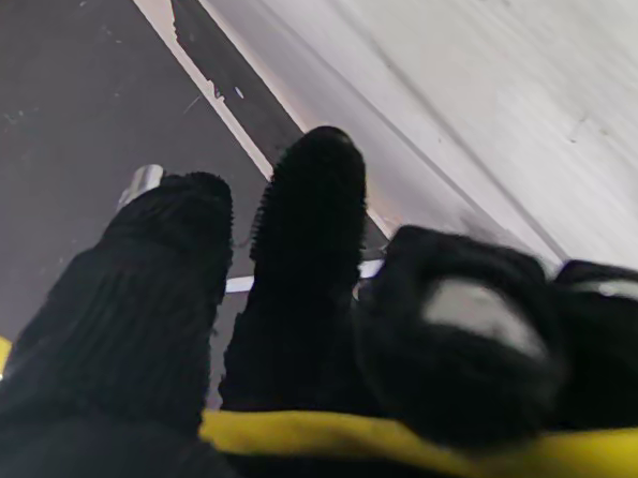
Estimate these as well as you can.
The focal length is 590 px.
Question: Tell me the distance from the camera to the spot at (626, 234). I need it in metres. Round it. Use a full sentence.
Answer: The distance from the camera to the spot at (626, 234) is 0.25 m.

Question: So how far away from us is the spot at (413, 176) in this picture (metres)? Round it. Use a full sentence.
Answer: Along the camera's viewing axis, the spot at (413, 176) is 0.42 m out.

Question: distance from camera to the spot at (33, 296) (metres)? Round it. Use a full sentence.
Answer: From where the picture was taken, the spot at (33, 296) is about 0.60 m away.

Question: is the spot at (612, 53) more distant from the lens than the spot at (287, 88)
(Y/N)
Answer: N

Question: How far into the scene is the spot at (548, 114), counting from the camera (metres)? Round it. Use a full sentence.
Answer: The distance between the lens and the spot at (548, 114) is 0.23 m.

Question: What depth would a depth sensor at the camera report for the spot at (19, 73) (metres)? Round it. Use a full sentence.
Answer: The range from the camera to the spot at (19, 73) is 0.64 m.

